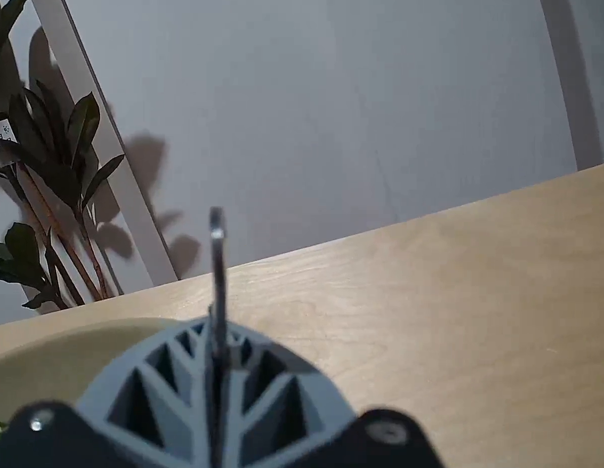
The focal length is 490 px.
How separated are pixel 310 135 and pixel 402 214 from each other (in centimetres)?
37.3

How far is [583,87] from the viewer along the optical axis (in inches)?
57.13

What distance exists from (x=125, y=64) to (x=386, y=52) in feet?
2.719

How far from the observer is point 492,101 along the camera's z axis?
1313 millimetres

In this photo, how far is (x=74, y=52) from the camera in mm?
1410

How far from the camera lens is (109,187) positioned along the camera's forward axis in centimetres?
145.3

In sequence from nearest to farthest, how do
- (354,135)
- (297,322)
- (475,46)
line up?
(297,322)
(475,46)
(354,135)

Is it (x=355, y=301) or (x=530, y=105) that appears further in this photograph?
(x=530, y=105)

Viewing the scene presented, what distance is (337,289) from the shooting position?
0.375m

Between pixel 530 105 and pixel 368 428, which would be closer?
pixel 368 428

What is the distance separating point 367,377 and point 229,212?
4.672 feet

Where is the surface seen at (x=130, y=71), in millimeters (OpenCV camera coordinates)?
(-549, -530, 1500)

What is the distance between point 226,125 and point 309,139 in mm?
273

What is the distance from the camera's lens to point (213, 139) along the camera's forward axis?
157.3 cm

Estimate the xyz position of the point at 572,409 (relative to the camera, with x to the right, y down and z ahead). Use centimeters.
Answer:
(11.7, 7.6, 21.6)

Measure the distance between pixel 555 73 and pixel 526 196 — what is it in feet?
3.480

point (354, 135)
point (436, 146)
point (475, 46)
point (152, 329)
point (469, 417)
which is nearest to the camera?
point (152, 329)

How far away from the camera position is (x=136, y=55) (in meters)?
1.481

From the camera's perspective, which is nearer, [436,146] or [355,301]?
[355,301]

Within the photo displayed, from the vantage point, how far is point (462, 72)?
128.8 cm

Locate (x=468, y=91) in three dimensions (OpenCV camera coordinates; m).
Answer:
(0.445, -0.370, 1.308)

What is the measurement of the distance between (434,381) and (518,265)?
112 mm

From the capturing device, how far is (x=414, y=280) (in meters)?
0.353
